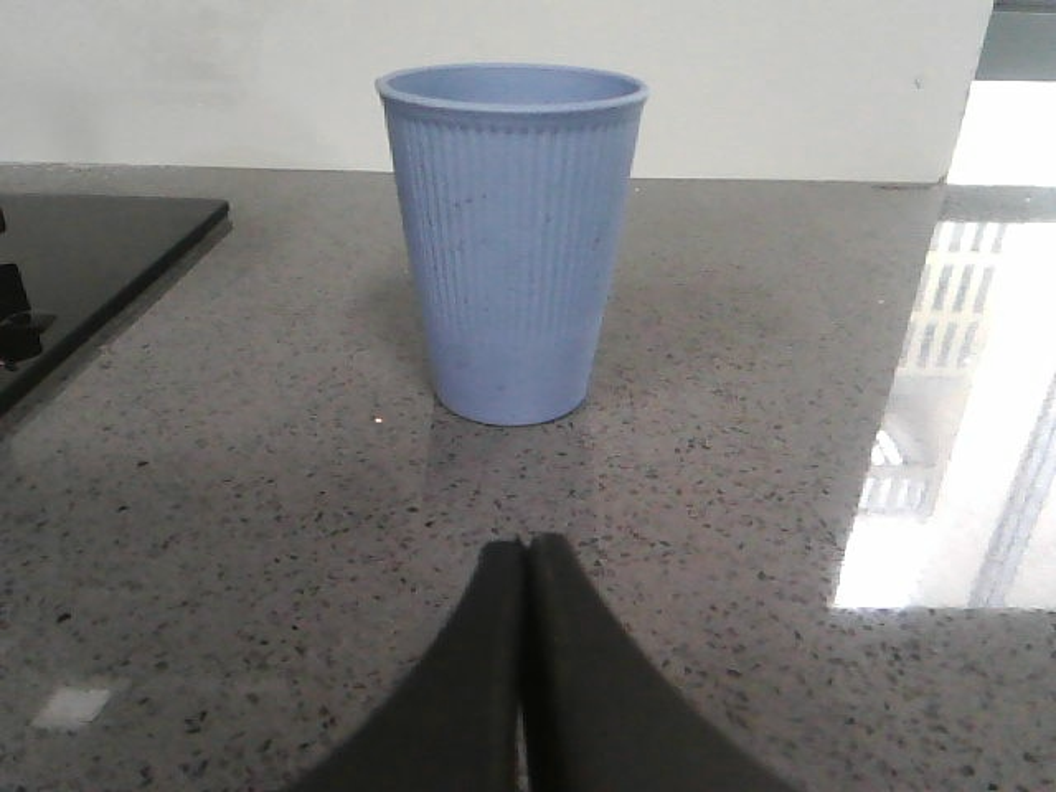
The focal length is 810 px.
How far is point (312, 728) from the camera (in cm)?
16.9
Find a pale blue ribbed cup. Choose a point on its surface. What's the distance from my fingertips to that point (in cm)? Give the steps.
Where the fingertips would meet: at (539, 598), depth: about 11.7 cm
Pale blue ribbed cup: at (512, 152), depth: about 21.7 cm
Ahead = object depth - fingertip depth = 21.7 - 11.7 = 10.0 cm
Right of the fingertips: about -0.7 cm
Down from the fingertips: about -9.2 cm
Total distance = sqrt(ahead^2 + right^2 + down^2) = sqrt(10.0^2 + (-0.7)^2 + (-9.2)^2) = 13.6 cm
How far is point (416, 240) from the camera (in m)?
0.246
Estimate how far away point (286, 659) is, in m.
0.185
